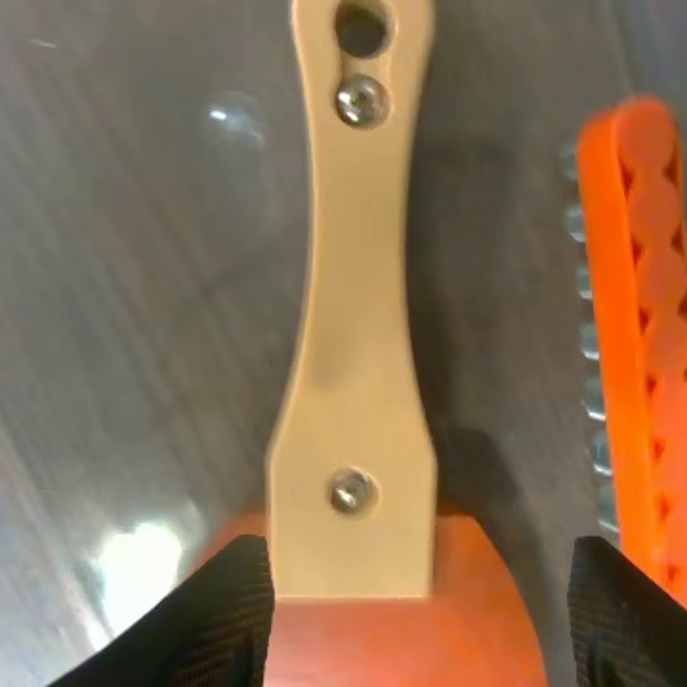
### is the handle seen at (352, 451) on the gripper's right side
no

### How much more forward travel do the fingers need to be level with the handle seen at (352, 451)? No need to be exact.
33 mm

